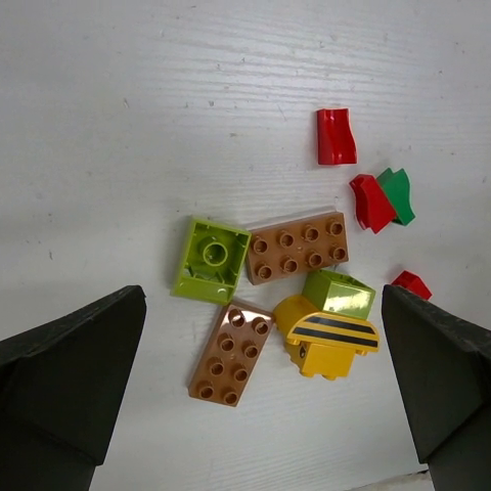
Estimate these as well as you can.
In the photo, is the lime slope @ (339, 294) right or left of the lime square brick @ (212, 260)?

Right.

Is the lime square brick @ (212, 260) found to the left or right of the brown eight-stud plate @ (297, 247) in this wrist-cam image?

Left.

